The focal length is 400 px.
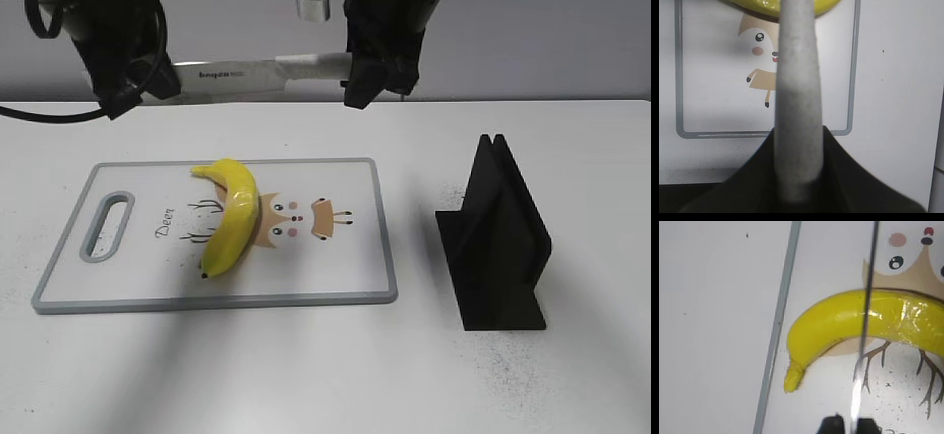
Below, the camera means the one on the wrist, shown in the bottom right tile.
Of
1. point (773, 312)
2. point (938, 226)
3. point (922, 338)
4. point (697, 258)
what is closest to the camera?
point (922, 338)

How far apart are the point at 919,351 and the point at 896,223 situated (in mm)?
97

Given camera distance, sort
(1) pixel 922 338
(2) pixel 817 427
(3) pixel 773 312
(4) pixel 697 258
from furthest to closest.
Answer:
(4) pixel 697 258, (3) pixel 773 312, (2) pixel 817 427, (1) pixel 922 338

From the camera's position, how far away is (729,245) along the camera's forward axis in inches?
13.93

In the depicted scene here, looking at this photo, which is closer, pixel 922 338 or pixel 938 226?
pixel 922 338

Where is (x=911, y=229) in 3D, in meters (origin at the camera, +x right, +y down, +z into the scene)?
(0.081, -0.073, 0.292)

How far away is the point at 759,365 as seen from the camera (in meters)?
0.337

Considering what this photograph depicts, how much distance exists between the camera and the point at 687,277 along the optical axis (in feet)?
1.210

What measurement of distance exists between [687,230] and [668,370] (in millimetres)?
126

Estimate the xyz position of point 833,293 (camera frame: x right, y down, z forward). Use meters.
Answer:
(0.025, -0.027, 0.311)

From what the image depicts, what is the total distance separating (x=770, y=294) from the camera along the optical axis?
0.336m

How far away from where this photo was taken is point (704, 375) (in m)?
0.356

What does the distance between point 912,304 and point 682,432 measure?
9.15 inches

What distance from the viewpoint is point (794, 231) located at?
32.8cm

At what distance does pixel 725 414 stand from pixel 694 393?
3.4 cm

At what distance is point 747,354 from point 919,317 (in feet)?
0.501

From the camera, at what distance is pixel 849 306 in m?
0.273

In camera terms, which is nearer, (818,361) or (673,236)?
(818,361)

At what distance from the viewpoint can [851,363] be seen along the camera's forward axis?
11.87 inches

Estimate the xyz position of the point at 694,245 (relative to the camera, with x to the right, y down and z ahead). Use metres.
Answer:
(-0.093, -0.072, 0.367)

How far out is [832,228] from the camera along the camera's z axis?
0.315 m

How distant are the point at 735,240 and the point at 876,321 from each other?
0.505ft
